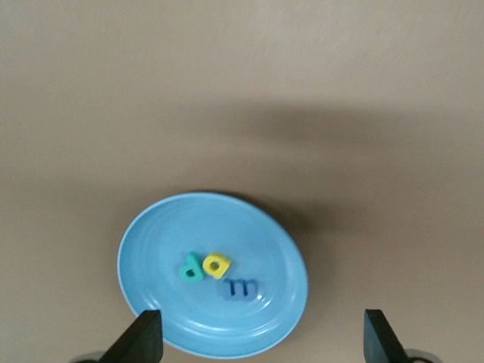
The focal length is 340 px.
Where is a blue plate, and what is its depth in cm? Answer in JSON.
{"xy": [207, 324], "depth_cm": 39.0}
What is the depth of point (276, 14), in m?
0.282
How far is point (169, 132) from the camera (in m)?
0.325
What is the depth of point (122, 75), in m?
0.311
